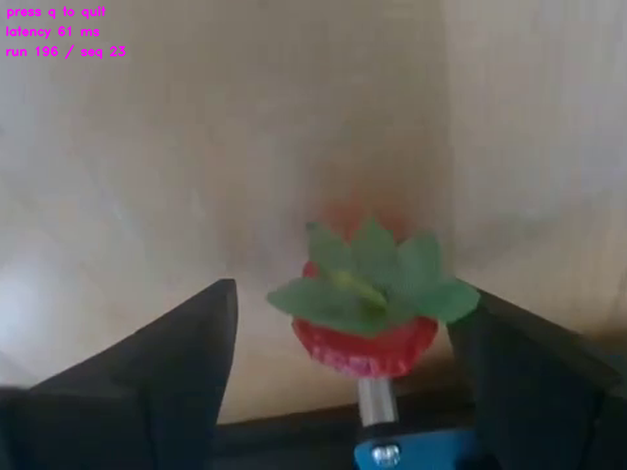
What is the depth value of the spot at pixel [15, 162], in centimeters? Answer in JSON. {"answer_cm": 8.6}
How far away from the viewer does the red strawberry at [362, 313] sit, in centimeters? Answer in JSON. {"answer_cm": 9.3}
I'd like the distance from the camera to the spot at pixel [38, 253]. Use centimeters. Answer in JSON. {"answer_cm": 10.3}
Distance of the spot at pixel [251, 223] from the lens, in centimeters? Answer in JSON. {"answer_cm": 10.1}
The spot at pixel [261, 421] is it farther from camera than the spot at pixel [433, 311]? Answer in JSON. {"answer": true}
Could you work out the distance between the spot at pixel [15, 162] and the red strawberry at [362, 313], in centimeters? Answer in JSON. {"answer_cm": 8.0}
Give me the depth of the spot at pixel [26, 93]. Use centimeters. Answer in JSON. {"answer_cm": 7.7}
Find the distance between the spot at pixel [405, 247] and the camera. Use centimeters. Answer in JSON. {"answer_cm": 9.6}
